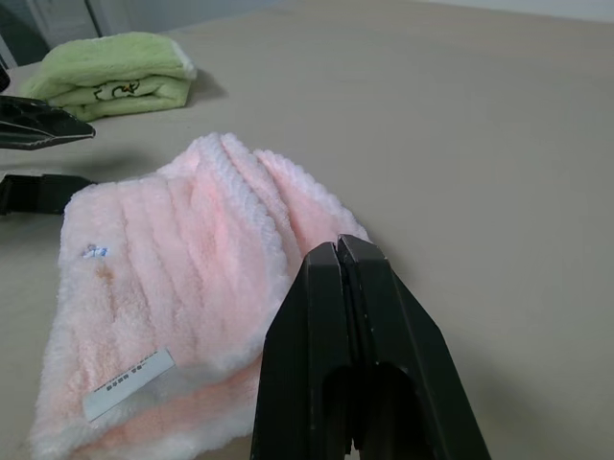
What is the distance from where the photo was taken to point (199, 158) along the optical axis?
221 mm

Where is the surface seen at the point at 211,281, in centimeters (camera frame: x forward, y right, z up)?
(15.5, -3.7, -2.1)

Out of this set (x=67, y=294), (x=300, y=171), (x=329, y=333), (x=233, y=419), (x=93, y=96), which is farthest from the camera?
(x=93, y=96)

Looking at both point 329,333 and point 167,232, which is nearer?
point 329,333

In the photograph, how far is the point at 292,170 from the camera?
7.69 inches

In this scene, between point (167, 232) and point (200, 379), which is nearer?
point (200, 379)

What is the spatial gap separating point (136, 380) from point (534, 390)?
0.434ft

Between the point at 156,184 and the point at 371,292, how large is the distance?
17.2 centimetres

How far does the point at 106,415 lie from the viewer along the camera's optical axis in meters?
0.108

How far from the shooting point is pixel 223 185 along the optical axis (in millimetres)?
189

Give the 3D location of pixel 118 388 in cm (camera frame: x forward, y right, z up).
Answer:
(11.3, -5.6, -4.8)

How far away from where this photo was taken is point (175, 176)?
0.725 ft

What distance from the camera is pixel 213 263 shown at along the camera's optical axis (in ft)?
0.531

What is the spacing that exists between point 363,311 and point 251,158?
15.5 centimetres

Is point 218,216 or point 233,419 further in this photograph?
point 218,216

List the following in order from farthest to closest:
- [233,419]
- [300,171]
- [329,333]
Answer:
[300,171] > [233,419] > [329,333]

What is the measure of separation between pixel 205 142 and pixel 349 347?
0.186 metres

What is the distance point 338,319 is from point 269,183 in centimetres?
12.9

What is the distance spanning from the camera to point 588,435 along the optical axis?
11.7 centimetres

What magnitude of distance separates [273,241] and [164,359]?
0.057 meters

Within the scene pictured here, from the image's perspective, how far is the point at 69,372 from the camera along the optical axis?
119mm

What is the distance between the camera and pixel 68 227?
0.185 metres

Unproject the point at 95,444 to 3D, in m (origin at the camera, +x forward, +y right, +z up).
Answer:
(0.106, -0.059, -0.061)
